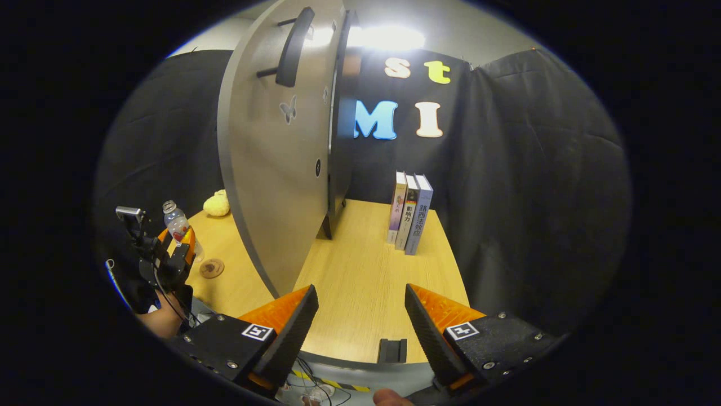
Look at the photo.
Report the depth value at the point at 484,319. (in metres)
Close to 0.063 m.
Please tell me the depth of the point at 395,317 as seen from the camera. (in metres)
Roughly 0.327 m from the viewpoint.
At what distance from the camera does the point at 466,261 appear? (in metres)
0.822 m, roughly.
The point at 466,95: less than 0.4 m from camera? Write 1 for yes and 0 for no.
0
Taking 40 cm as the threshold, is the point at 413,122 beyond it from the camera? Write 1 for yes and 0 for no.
1
